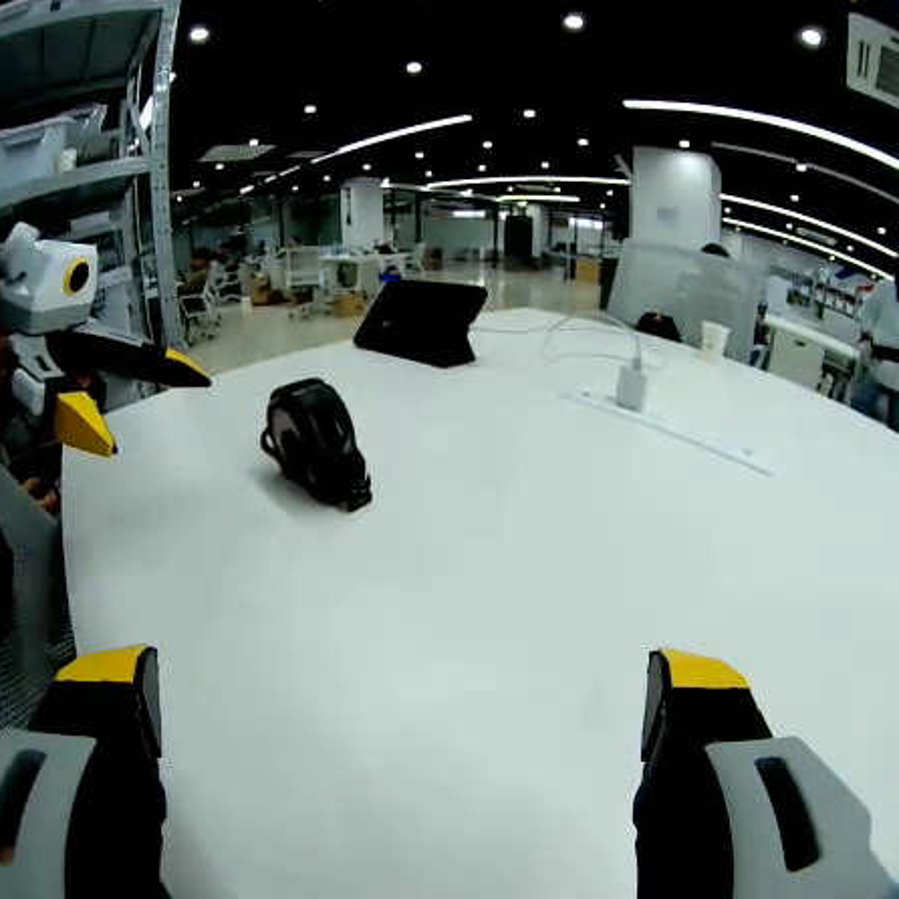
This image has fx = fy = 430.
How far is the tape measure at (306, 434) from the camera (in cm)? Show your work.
Actual size ≈ 10.1 cm
Endpoints: (289, 383), (330, 505)
Size in pixels = sqrt((330 - 289)^2 + (505 - 383)^2) = 129 px
Depth = focal length * actual size / size in pixels = 430 * 10.1 / 129 = 33.7 cm
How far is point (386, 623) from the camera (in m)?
0.226
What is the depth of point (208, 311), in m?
3.985
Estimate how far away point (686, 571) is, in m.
0.243
